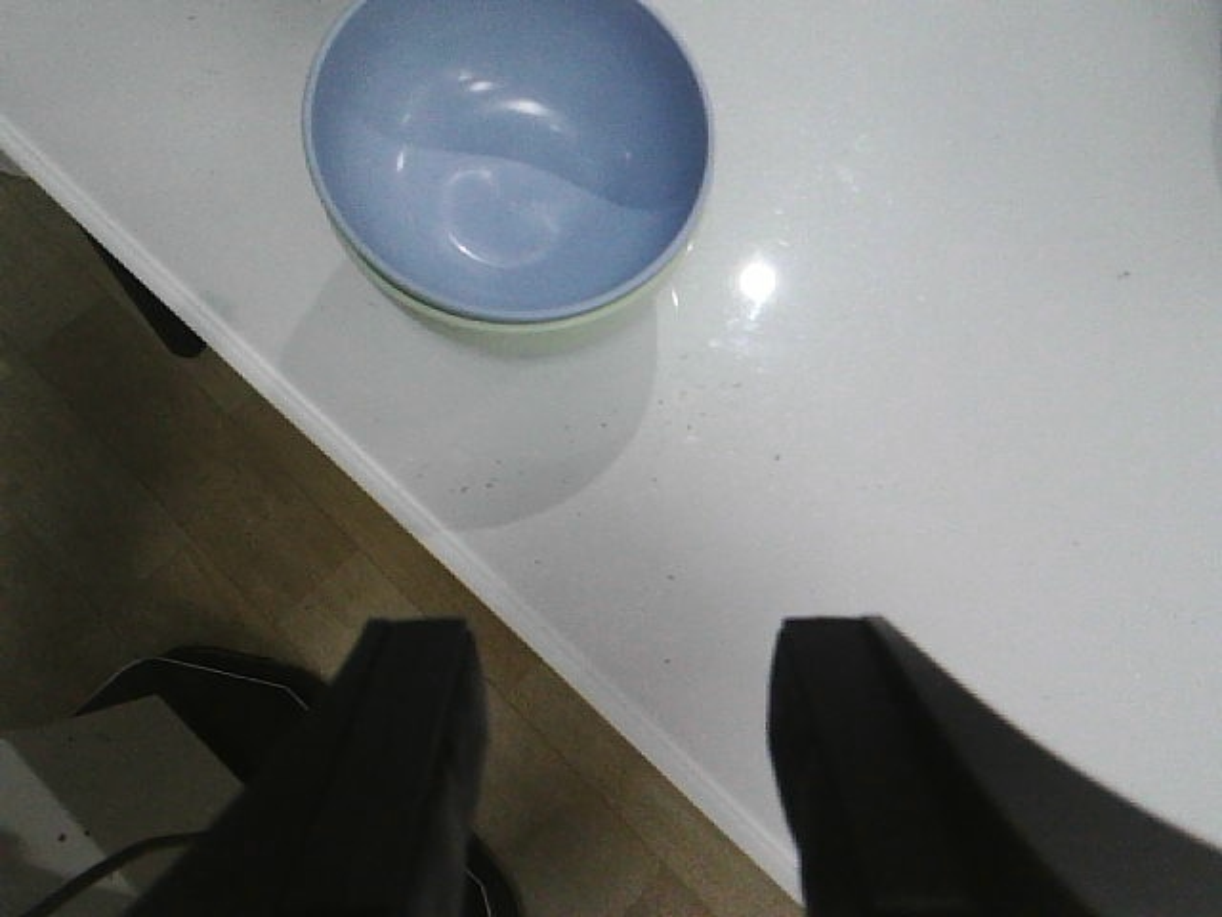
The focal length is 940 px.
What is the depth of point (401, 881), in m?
0.072
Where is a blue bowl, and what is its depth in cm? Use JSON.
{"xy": [506, 151], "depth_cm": 37.2}
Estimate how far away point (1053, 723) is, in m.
0.320
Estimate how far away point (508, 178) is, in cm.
37.3
